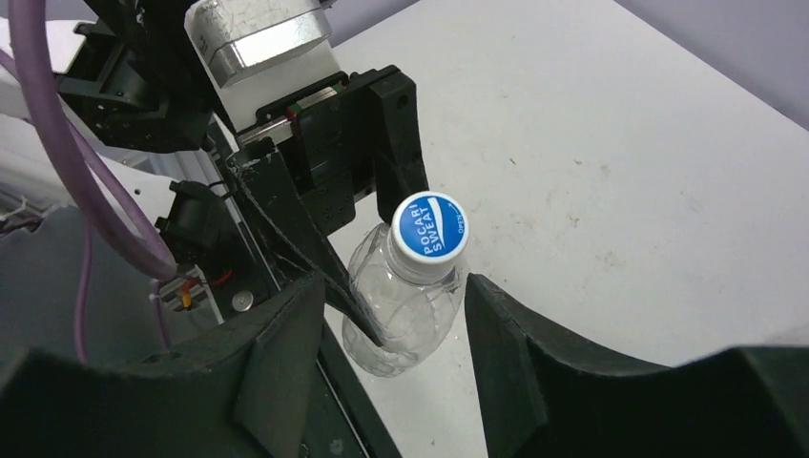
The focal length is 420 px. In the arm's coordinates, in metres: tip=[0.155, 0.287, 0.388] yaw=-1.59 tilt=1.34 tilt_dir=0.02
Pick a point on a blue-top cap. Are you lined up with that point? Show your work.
Blue-top cap: at (430, 223)
Spot straight below the gripper: (408, 314)
Gap right in the picture ≈ 0.015 m
Gap up in the picture ≈ 0.019 m
Picture right, in the arm's axes = (cos(yaw), sin(yaw)) = (cos(-1.59), sin(-1.59)) = (-0.019, -1.000)
Picture up, in the arm's axes = (-sin(yaw), cos(yaw)) = (1.000, -0.019)
Move = gap right × picture right + gap up × picture up = 0.015 × (-0.019, -1.000) + 0.019 × (1.000, -0.019) = (0.019, -0.015) m
Goal = tip + move = (0.155, 0.287) + (0.019, -0.015) = (0.174, 0.272) m
Length of the move = √(0.019² + (-0.015)²) = 0.024 m
Lined up (within 0.02 m)? 0.024 ≥ 0.02, so no
